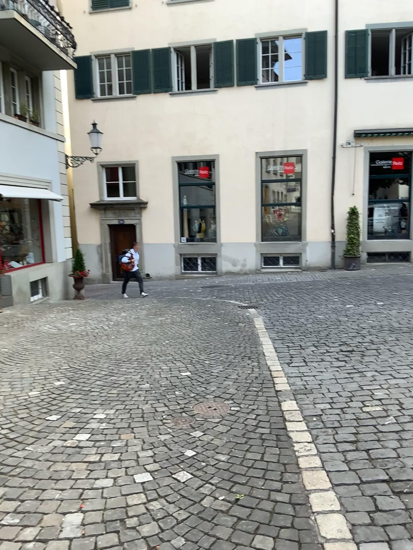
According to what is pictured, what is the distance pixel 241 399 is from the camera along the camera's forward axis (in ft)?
12.8

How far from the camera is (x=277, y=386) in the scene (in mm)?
4199

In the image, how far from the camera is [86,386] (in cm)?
432

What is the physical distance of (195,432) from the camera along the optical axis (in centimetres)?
328

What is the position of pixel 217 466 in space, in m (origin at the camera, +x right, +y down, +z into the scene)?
(0.06, 1.17, 2.79)

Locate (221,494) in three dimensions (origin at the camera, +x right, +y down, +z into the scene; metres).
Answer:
(0.08, 1.20, 2.48)

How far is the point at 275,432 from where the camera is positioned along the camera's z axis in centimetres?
326

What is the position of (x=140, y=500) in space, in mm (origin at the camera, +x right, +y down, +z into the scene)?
(-357, 1201, 2416)

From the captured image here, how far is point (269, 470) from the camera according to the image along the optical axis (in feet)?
8.95

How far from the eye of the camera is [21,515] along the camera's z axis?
2.31 meters

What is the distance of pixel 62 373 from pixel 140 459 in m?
2.17

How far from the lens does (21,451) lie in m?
3.04

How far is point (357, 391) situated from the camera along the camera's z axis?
13.0 ft

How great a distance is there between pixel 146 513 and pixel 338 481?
1.07 metres
